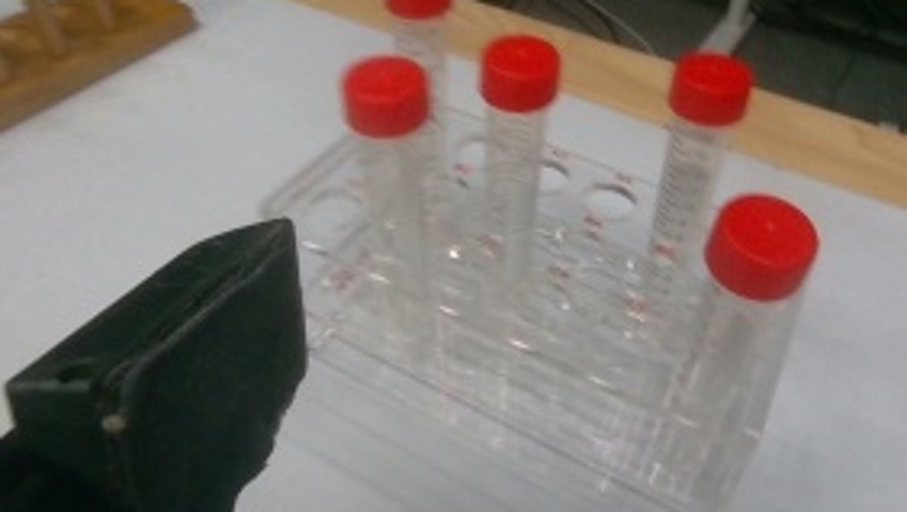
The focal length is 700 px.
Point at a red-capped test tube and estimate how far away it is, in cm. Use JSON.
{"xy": [519, 59], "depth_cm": 17.6}
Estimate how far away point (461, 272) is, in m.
0.20
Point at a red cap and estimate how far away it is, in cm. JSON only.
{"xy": [763, 239], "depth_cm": 13.6}
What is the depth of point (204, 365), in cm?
6.6
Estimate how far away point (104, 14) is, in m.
0.36
